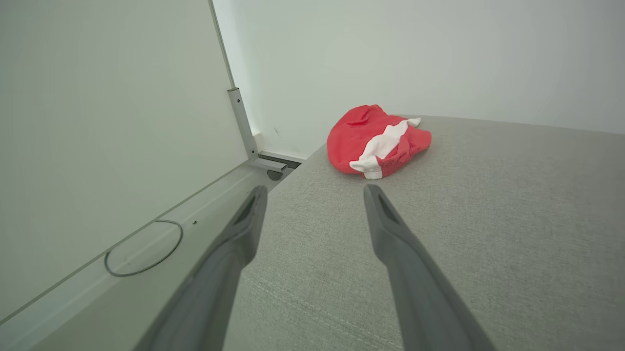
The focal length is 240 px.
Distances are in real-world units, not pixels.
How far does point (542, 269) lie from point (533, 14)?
58.2 cm

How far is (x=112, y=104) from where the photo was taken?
0.612 m

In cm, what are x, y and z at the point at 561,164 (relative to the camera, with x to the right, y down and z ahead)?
(31.7, -3.0, 29.2)

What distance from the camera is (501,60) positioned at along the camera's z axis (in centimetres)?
54.0

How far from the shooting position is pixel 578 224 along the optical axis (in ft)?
0.729

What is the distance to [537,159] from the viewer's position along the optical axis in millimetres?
309

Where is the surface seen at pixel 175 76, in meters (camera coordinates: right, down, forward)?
(-0.426, -0.343, 0.723)

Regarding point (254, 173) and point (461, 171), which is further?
point (254, 173)

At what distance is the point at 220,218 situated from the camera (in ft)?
3.064

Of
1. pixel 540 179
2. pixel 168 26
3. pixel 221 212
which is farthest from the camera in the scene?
pixel 221 212

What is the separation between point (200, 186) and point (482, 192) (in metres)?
0.867

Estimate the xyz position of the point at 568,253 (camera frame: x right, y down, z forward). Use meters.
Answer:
(0.229, 0.060, 0.204)

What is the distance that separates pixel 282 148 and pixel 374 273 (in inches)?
34.56

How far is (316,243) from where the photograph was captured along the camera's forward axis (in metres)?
0.272

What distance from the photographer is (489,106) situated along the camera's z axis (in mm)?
597

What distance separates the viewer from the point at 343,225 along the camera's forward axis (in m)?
0.281

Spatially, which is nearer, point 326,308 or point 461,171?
point 326,308

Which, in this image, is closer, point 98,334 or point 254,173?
point 98,334

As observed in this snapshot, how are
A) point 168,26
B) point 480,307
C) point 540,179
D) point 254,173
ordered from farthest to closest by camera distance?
point 254,173 → point 168,26 → point 540,179 → point 480,307

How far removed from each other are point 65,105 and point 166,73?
266 millimetres

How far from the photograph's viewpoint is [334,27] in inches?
27.42

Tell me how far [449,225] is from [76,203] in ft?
2.725

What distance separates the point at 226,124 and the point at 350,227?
79.3 cm
